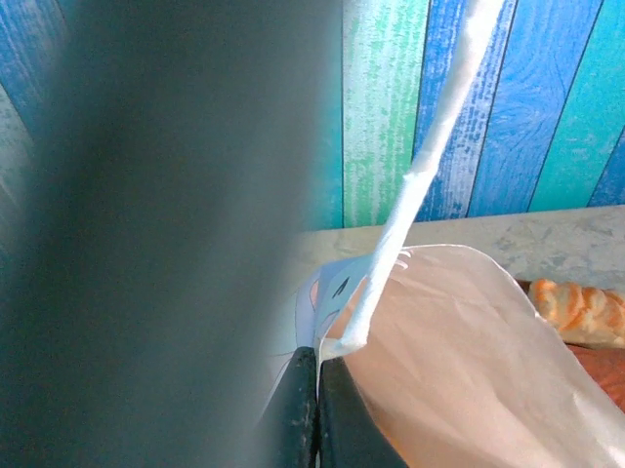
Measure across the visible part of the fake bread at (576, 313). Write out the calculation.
Physical size ≈ 5.9 cm
Edges: (572, 343), (580, 286)
Size in the image = √((580 - 572)² + (343 - 286)²) = 58 px
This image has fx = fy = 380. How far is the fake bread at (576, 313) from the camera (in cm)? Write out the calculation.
Distance from the camera = focal length · physical size / size in the image = 380 · 5.9 / 58 = 38.7 cm
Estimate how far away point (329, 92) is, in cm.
45.3
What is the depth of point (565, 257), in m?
0.491
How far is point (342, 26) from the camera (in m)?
0.412
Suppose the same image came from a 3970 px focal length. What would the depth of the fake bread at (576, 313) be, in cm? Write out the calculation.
Distance from the camera = focal length · physical size / size in the image = 3970 · 5.9 / 58 = 403.8 cm
